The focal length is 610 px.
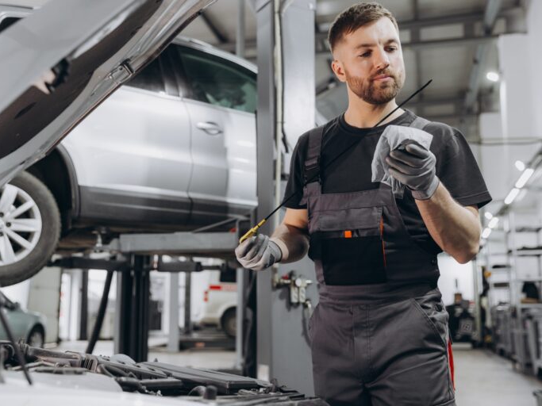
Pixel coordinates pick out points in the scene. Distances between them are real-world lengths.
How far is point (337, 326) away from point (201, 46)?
2.69m

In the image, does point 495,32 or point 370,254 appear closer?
point 370,254

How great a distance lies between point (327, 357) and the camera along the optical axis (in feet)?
4.92

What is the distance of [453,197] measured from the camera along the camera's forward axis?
58.0 inches

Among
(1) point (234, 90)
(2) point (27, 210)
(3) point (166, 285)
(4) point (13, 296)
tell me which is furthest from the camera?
(3) point (166, 285)

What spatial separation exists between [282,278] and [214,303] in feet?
25.8

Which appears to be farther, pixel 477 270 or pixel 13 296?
pixel 477 270

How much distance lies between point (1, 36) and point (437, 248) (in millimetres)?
1089

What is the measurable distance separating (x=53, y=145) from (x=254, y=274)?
208cm

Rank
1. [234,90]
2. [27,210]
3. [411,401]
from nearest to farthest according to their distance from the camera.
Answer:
[411,401] → [27,210] → [234,90]

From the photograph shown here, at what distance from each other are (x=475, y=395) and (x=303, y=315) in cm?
374

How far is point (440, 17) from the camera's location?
9749mm

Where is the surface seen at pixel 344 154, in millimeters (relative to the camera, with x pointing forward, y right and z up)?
(1605, 194, 129)

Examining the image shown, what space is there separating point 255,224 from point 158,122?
0.84 metres

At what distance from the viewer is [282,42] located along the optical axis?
3.36m

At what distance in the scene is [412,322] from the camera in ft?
4.65

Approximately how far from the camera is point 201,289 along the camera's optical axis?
12.9 meters

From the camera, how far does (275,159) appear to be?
3.20m

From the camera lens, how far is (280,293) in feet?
10.2

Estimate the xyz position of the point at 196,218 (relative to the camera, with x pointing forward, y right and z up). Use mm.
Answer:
(3695, -454, -94)

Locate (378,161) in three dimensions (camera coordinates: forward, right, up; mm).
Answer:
(1375, 243, 94)

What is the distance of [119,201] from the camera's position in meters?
3.36

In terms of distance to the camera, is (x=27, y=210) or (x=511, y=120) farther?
(x=511, y=120)
